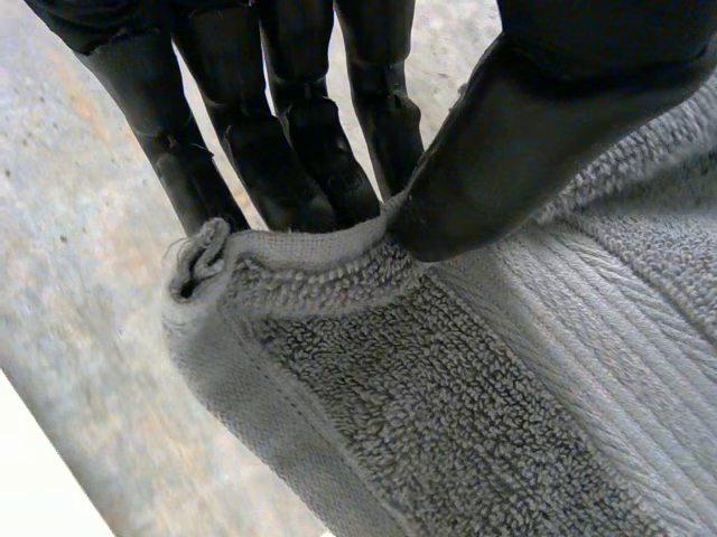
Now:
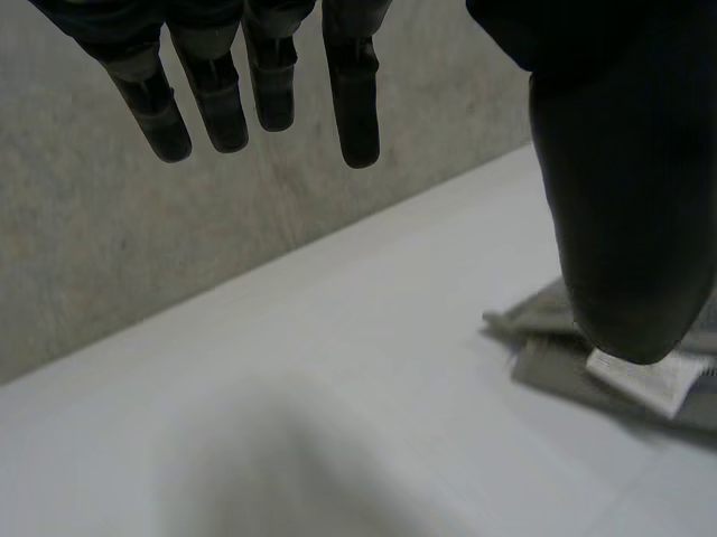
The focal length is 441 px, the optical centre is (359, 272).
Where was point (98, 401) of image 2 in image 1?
out of view
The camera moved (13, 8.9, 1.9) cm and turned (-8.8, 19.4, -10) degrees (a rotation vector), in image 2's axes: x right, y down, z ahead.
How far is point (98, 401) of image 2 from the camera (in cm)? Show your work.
Match in image 1: out of view, so can't triangulate
Estimated depth: about 41.8 cm
